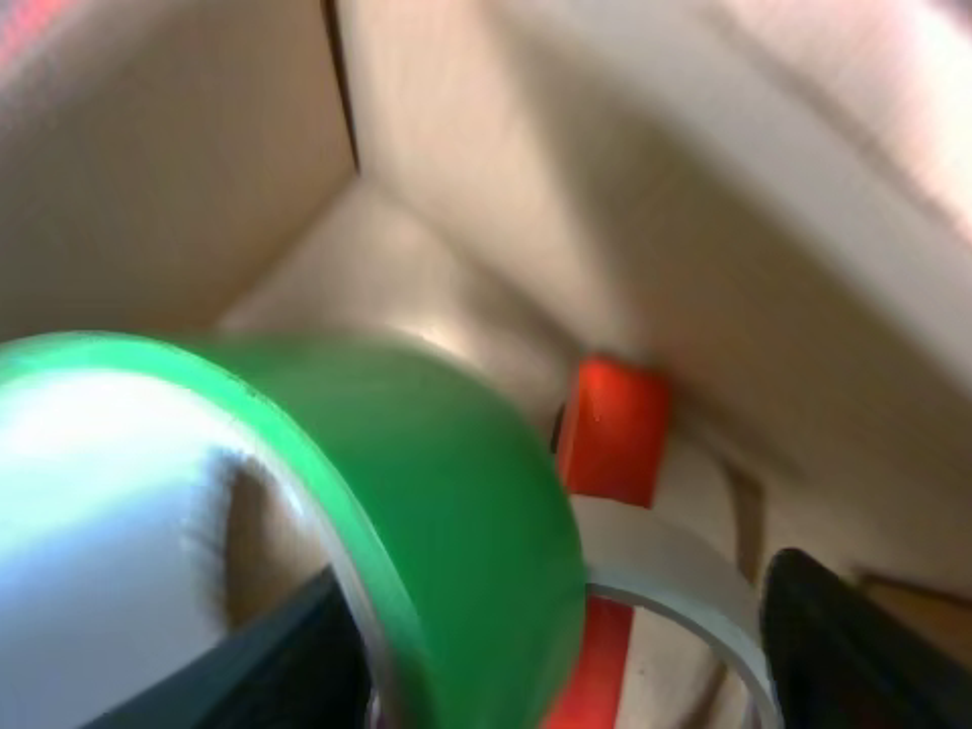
1. How far off are the gripper fingertips from the white tape roll near (x=657, y=570)?
Something like 2.9 cm.
